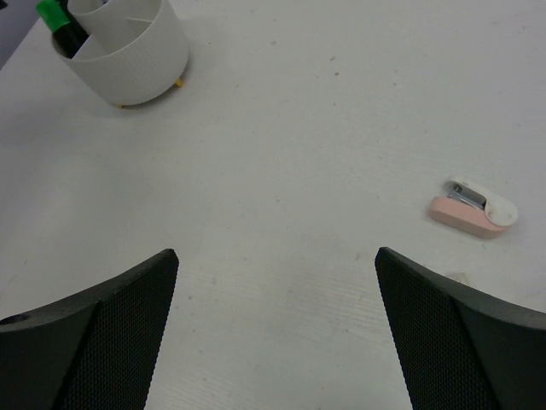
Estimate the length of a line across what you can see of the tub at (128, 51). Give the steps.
Real span ≈ 15.4 cm
Edge pixels: (57, 52), (188, 52)
Apparent span = 188 - 57 = 131 px
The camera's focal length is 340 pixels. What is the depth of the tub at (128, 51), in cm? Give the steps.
Depth = focal length · real span / apparent span = 340 · 15.4 / 131 = 40.0 cm
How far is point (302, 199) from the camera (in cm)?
35.5
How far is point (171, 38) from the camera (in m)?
0.407
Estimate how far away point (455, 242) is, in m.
0.306
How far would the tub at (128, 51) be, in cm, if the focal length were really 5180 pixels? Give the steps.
Depth = focal length · real span / apparent span = 5180 · 15.4 / 131 = 608.9 cm
